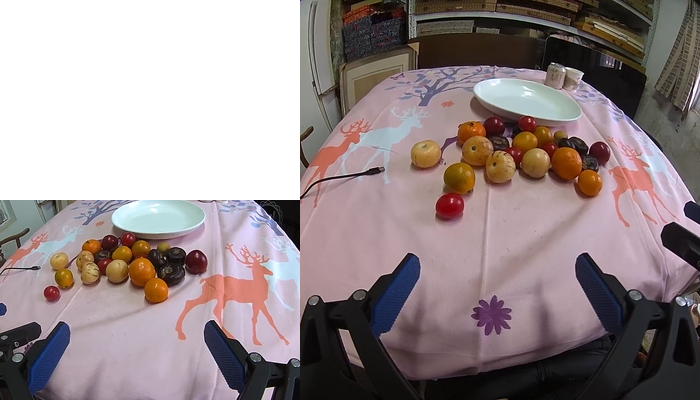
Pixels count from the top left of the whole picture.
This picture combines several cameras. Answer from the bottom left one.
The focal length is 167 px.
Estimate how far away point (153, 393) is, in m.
0.147
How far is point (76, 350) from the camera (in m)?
0.199
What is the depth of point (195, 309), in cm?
22.9
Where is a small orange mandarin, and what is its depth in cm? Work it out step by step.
Position in the image: (156, 289)
Edge pixels: (154, 277), (158, 302)
Size in the image = sqrt((158 - 154)**2 + (302 - 277)**2) = 25 px
True size ~ 3.8 cm
Depth = focal length * true size / size in the image = 167 * 3.8 / 25 = 25.4 cm
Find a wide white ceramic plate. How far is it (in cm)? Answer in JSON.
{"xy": [158, 218], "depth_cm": 46.3}
